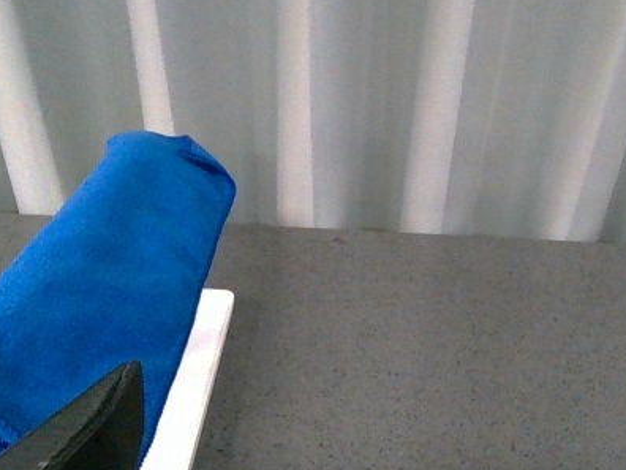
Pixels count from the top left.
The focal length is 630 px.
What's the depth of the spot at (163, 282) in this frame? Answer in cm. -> About 38.0 centimetres.
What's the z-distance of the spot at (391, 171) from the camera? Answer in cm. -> 67.7 centimetres from the camera.
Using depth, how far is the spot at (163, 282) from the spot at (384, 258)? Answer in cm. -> roughly 32.3 centimetres
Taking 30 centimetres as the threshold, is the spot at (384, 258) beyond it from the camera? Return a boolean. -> True
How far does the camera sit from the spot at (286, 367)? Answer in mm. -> Its depth is about 502 millimetres.
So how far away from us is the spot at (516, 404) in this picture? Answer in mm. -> Depth: 474 millimetres.
